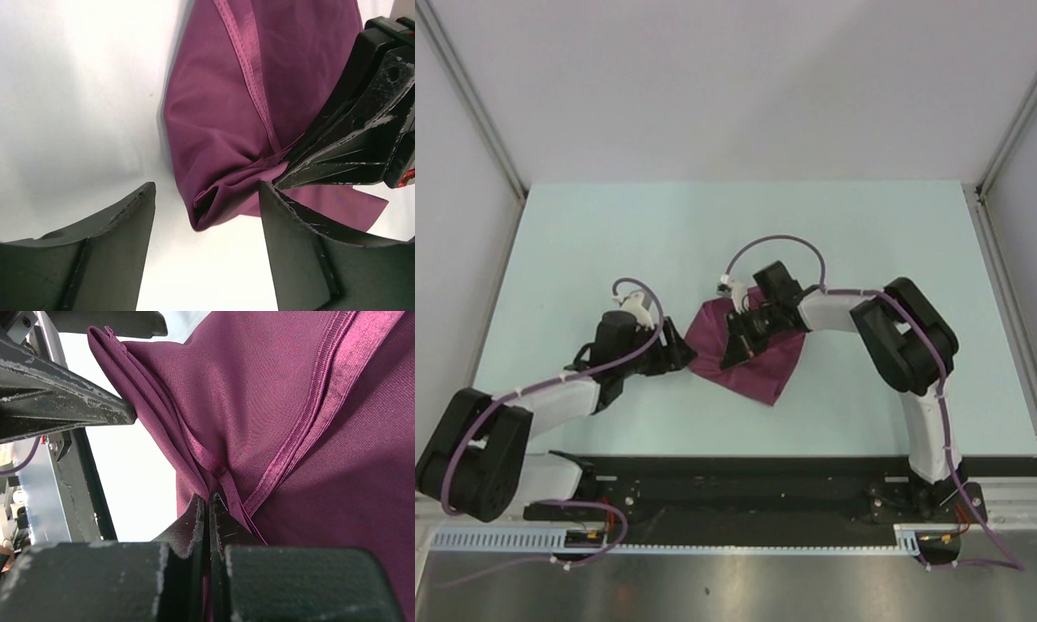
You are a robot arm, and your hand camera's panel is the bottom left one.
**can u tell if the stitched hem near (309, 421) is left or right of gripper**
right

